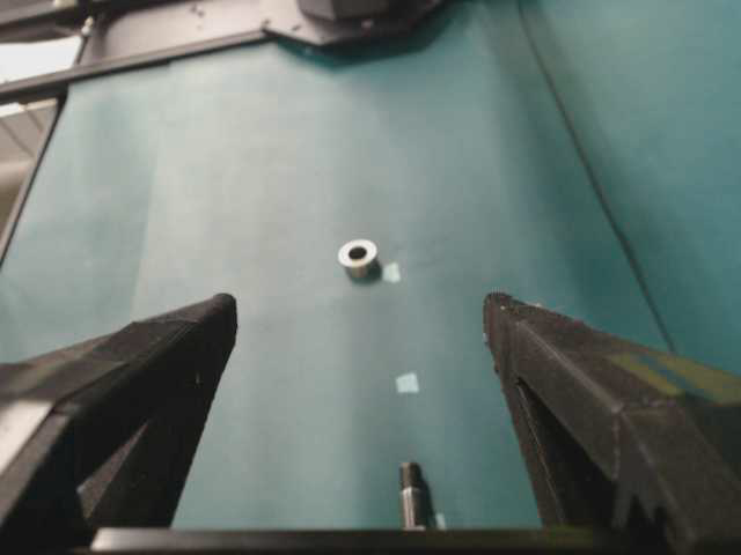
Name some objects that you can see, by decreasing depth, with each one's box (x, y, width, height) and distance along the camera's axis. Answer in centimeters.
metal flanged bushing: [338, 239, 41, 40]; 50.9 cm
dark metal pin: [399, 462, 31, 69]; 37.7 cm

